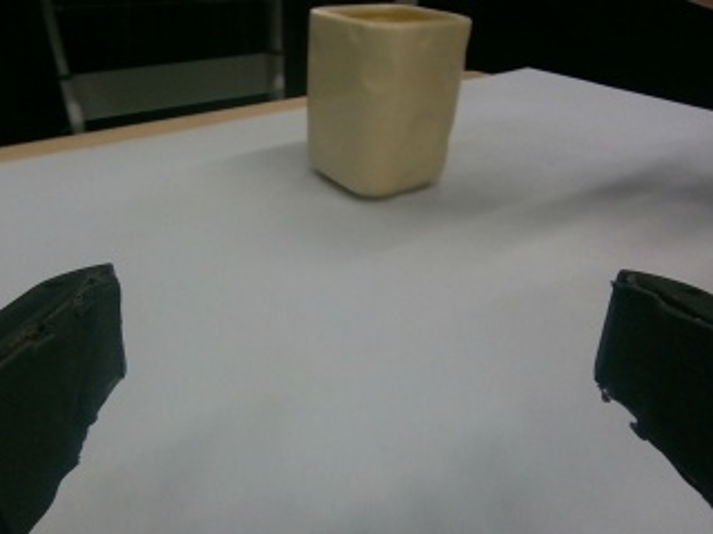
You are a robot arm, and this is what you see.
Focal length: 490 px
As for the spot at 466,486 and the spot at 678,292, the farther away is the spot at 466,486.
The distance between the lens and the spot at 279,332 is 22 centimetres.
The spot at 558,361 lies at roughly 22 centimetres from the camera.
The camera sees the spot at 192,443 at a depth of 17 centimetres.
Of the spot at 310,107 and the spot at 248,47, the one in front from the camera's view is the spot at 310,107.
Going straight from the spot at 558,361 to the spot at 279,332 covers 12 centimetres.
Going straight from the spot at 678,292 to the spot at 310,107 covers 29 centimetres.
